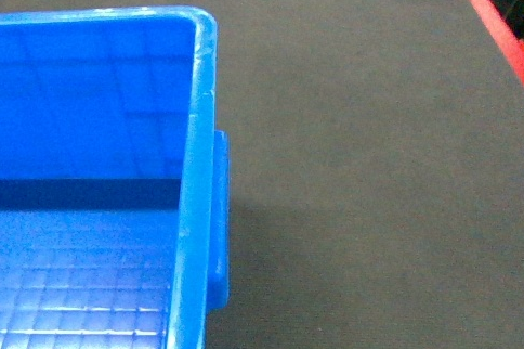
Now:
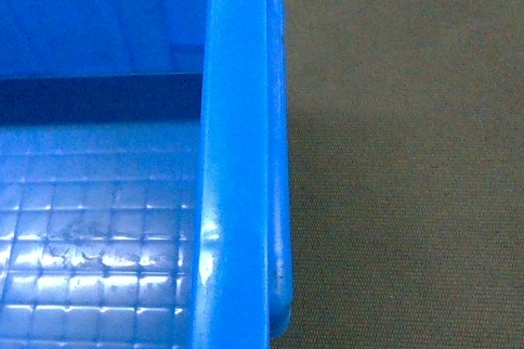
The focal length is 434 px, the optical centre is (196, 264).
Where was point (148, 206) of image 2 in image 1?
[145, 266]
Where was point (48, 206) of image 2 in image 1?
[71, 265]
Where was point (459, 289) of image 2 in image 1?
[368, 324]
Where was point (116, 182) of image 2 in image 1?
[122, 249]
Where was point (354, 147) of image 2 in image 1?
[293, 229]
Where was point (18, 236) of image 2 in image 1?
[48, 286]
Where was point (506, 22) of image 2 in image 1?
[395, 151]
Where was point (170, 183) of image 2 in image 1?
[161, 249]
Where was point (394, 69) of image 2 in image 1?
[321, 178]
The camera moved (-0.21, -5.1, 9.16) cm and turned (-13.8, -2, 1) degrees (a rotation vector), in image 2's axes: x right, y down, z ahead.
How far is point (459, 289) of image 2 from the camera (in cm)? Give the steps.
Match in image 1: (368, 324)
Lens distortion: small
Corrected for the turn = (368, 324) rotated by (13.8, 2, -1) degrees = (385, 216)
Disparity in x = 385 − 459 = -74 px
Pixels from centre = 385 − 196 = 189 px
Depth = (focal length × move right − pixels from centre × move ahead) ÷ disparity = (434 × (-0.21) − 189 × 9.16) ÷ (-74) = (-91.14 − 1731.24) ÷ (-74) = -1822.38 ÷ (-74) = 24.6 cm
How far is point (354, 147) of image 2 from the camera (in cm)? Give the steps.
Match in image 1: (293, 229)
Lens distortion: small
Corrected for the turn = (293, 229) rotated by (13.8, 2, -1) degrees = (313, 117)
Disparity in x = 313 − 354 = -41 px
Pixels from centre = 313 − 196 = 117 px
Depth = (focal length × move right − pixels from centre × move ahead) ÷ disparity = (434 × (-0.21) − 117 × 9.16) ÷ (-41) = (-91.14 − 1071.72) ÷ (-41) = -1162.86 ÷ (-41) = 28.4 cm
